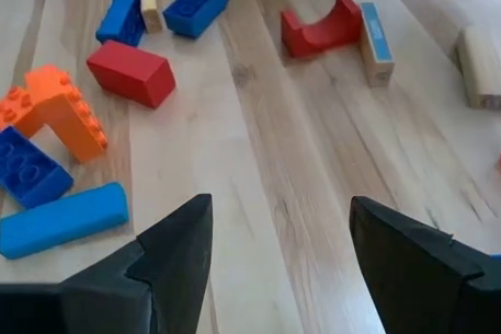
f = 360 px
**Trimming the image upward from its lower edge, which of the orange block at column 64, row 108 or the blue block at column 22, row 169 is the last to be trimmed off?**
the orange block

**If the orange block at column 64, row 108 gets towed away from the middle of the image, which side goes last, left or right?**
right

